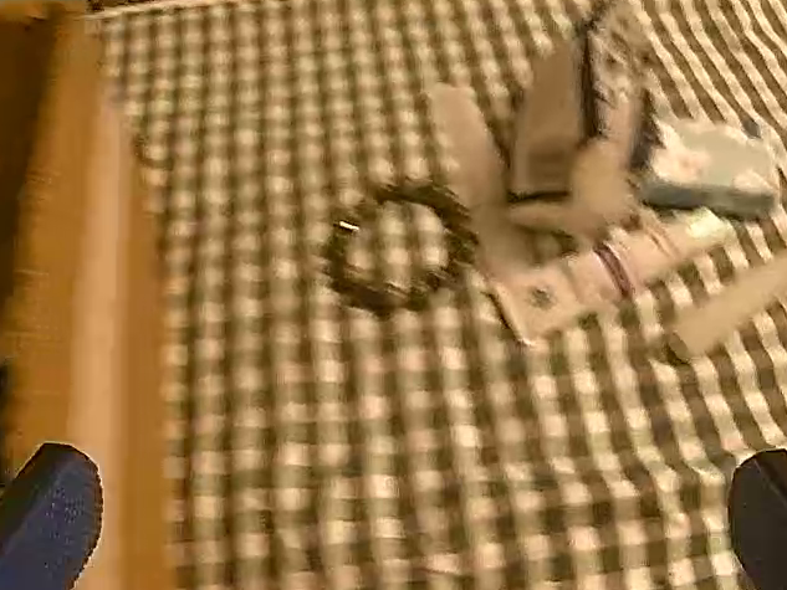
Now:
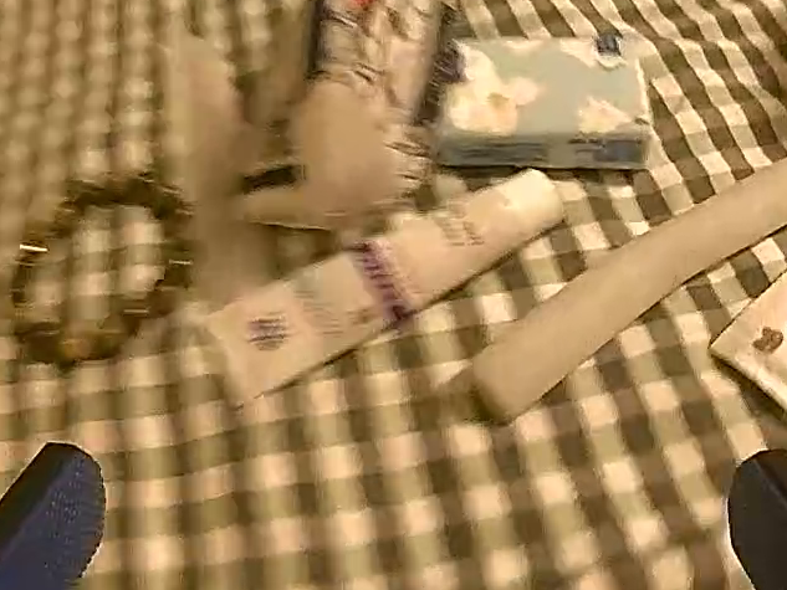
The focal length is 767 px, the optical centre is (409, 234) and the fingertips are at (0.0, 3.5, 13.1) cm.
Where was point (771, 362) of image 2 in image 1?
out of view
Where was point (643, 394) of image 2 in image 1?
[769, 354]
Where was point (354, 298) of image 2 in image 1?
[598, 280]
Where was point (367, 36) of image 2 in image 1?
[611, 110]
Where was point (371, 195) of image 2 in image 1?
[606, 215]
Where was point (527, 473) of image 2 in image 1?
[702, 395]
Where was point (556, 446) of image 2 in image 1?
[718, 381]
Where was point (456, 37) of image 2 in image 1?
[653, 114]
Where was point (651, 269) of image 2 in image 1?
[774, 280]
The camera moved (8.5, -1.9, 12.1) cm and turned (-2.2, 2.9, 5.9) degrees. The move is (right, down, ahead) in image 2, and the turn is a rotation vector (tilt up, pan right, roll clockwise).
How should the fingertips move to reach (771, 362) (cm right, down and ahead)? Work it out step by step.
In image 1: out of view, so can't triangulate
Depth ≈ 20.1 cm
Right of the camera ≈ 10.4 cm
Down from the camera ≈ 3.7 cm
From the fingertips = (right, down, depth) - fingertips = (10.4, 3.7, 20.1) - (0.0, 3.5, 13.1) = (10.4, 0.2, 7.0) cm
Is that point where the fingertips would close? no
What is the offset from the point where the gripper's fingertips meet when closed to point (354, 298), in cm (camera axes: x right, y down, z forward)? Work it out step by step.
In image 1: (598, 280)
Lens distortion: small
Without the rotation = (598, 280) rotated by (2.2, -2.9, -5.9) degrees = (559, 233)
Disparity in x = 559 - 354 = 205 px
Pixels from centre = 559 - 409 = 150 px
Depth = (focal length · move right - pixels from centre · move ahead) / disparity = (767 · 8.5 - 150 · 12.1) / 205 = (6519.5 - 1815) / 205 = 4704.5 / 205 = 22.9 cm
Right of the camera = (x - centre x) · depth / focal length = (354 - 409) · 22.9 / 767 = -1.6 cm
Down from the camera = (y - centre y) · depth / focal length = (298 - 234) · 22.9 / 767 = 1.9 cm
From the fingertips = (right, down, depth) - fingertips = (-1.6, 1.9, 22.9) - (0.0, 3.5, 13.1) = (-1.6, -1.6, 9.8) cm
Is that point where the fingertips would close? no
